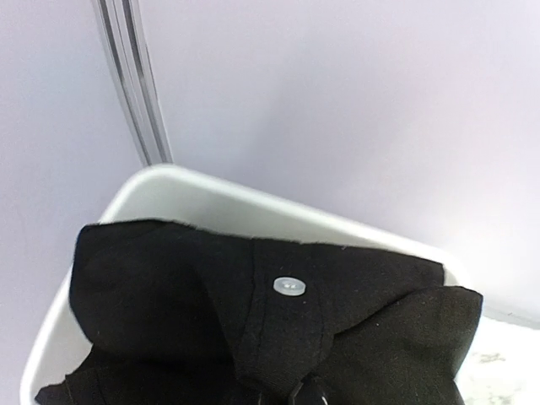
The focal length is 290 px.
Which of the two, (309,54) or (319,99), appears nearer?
(309,54)

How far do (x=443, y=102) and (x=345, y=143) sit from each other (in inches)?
3.74

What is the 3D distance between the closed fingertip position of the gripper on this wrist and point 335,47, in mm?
192

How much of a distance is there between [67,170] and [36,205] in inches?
1.89

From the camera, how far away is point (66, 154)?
217 mm

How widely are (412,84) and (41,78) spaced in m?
0.287

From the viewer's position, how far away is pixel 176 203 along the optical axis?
30.6 cm

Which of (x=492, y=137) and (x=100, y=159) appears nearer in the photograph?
(x=492, y=137)

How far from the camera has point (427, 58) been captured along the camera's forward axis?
0.157m

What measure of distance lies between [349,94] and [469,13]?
111 mm

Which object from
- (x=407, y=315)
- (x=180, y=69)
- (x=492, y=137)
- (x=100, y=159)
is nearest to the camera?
(x=407, y=315)

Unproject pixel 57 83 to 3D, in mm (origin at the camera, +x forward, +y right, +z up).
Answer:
(177, -184, 105)

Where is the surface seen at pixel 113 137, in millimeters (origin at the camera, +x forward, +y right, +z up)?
(278, -182, 79)

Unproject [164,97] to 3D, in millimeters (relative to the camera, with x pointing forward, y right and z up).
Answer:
(273, -119, 118)

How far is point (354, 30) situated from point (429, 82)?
0.064 m

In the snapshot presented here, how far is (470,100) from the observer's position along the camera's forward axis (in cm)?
16.5

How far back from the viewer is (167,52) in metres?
0.224

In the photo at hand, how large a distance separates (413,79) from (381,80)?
0.023 metres

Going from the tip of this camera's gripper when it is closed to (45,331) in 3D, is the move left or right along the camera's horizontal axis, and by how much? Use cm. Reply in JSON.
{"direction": "left", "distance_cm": 19.1}

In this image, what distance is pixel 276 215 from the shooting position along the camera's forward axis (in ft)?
0.851

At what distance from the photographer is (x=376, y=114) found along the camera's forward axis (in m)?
0.210

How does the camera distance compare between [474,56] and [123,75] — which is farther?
[123,75]

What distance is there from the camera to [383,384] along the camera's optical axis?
0.344 ft

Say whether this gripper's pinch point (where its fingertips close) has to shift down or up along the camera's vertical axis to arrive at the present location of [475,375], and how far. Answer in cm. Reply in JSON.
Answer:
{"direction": "down", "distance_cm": 21.0}

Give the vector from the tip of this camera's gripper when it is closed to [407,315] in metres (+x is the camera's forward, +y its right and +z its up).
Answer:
(0.038, 0.068, -0.003)

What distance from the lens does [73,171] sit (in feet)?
0.768

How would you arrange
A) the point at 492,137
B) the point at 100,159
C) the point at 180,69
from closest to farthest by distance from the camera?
the point at 492,137 < the point at 180,69 < the point at 100,159
